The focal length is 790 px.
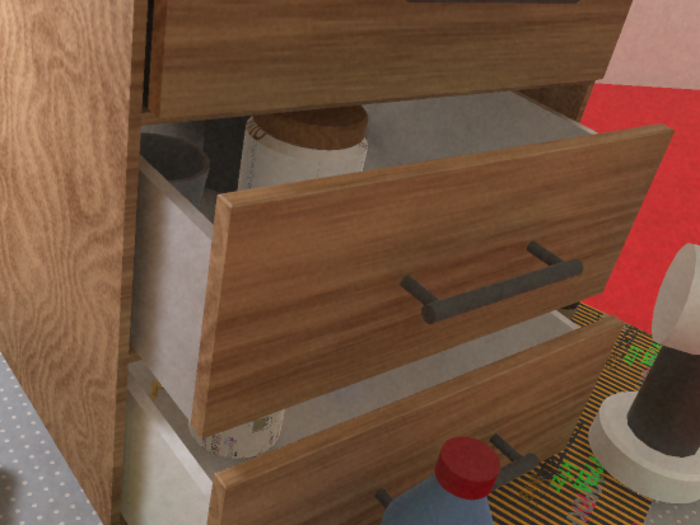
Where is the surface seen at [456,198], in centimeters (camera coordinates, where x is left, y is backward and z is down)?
(-5.8, -43.6, -3.5)

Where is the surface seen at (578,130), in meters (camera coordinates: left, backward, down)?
(-0.172, -0.602, -0.099)

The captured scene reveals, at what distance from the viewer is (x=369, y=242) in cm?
40.8

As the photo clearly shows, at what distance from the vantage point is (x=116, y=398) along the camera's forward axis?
46.7 centimetres

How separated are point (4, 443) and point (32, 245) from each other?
0.158 m

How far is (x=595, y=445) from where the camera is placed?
0.691 m

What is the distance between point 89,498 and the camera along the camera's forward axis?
21.61 inches

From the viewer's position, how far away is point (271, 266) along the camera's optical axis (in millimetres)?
372

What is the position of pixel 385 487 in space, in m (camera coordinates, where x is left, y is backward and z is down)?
(-0.023, -0.507, 0.145)

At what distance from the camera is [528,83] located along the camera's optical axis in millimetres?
536

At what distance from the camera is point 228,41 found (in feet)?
1.231

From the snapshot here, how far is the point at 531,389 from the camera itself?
569mm

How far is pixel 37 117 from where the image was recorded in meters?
0.474

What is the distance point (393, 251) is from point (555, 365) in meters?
0.210

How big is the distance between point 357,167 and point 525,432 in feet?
0.843
